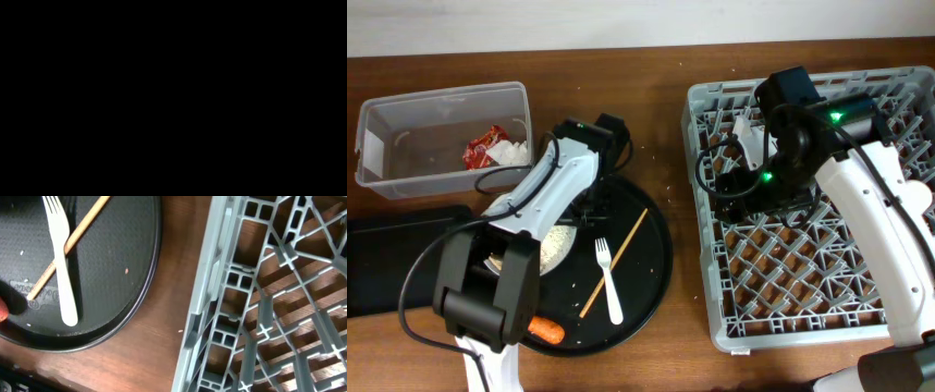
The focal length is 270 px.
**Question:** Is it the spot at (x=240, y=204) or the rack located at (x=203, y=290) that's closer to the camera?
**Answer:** The rack located at (x=203, y=290).

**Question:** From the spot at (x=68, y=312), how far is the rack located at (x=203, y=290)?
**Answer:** 0.229 metres.

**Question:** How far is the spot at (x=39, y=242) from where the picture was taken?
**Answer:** 0.353 metres.

